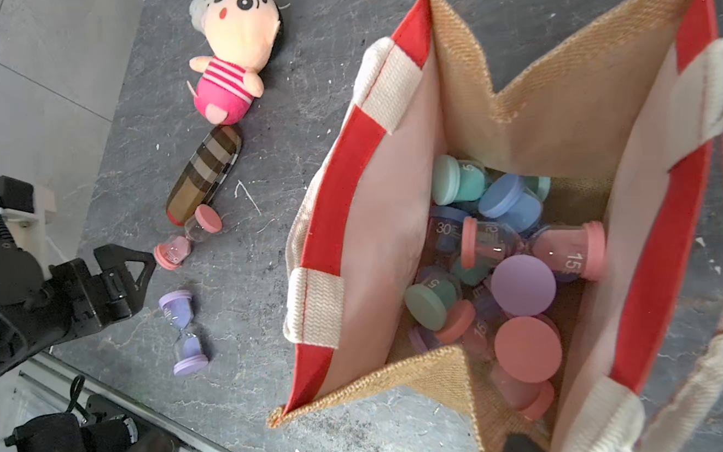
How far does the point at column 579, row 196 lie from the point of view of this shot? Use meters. 0.36
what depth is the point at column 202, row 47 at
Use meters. 0.63
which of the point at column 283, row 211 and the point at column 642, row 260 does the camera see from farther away point at column 283, row 211
